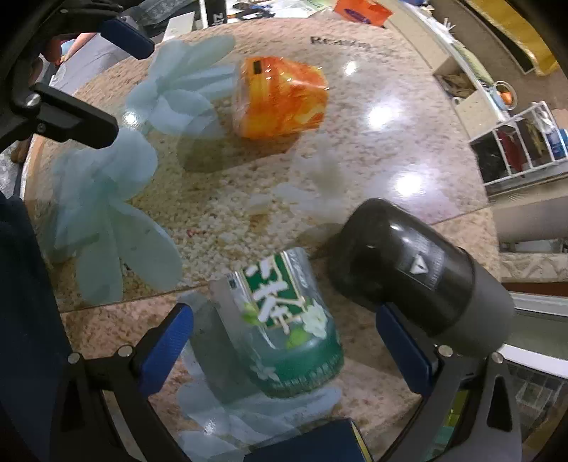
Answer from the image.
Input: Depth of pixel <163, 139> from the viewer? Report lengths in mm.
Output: 136mm
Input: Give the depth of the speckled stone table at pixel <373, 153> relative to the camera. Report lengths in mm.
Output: 151mm
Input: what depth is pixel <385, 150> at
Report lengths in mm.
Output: 153mm
